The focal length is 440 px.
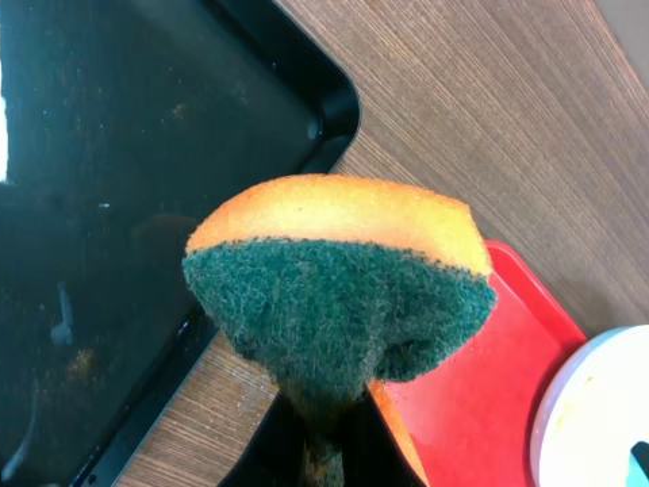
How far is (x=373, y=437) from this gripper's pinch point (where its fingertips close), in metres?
0.031

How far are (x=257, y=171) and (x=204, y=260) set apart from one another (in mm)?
175

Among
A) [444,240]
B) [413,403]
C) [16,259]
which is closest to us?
[444,240]

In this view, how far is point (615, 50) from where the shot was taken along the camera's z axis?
1.261ft

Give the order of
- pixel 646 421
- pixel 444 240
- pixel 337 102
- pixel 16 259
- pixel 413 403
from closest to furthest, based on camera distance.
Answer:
pixel 444 240, pixel 16 259, pixel 337 102, pixel 413 403, pixel 646 421

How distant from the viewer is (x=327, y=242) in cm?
7.1

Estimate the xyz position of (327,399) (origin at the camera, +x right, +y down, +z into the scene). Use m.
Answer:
(0.001, 0.028, 0.079)

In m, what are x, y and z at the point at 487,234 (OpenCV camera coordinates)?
(0.122, -0.007, 0.328)

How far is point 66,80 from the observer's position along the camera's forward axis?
0.207 meters

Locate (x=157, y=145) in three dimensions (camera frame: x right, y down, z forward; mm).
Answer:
(-85, -50, 225)

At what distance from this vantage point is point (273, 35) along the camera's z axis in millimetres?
227

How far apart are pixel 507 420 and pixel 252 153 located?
27.9cm

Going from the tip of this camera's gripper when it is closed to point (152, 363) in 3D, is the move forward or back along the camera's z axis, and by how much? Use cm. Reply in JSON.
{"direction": "forward", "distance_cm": 13.2}

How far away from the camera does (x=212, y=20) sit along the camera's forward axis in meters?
0.233

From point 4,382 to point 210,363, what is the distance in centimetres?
9.4

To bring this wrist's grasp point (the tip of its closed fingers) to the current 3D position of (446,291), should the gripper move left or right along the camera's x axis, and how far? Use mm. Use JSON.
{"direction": "right", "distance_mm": 21}

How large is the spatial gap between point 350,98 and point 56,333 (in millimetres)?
187

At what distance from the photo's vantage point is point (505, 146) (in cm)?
33.3

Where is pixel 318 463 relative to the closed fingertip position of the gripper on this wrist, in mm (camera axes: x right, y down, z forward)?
(-1, 5, -17)

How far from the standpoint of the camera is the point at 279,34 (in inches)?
8.86

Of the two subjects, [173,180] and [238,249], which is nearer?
[238,249]

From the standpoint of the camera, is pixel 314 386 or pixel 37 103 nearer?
pixel 314 386

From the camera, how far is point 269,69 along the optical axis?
24.5cm

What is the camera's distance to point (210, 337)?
0.677ft

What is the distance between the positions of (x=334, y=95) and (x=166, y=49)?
90 millimetres

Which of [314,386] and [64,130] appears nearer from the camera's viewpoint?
[314,386]

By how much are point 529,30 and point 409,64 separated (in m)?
0.122
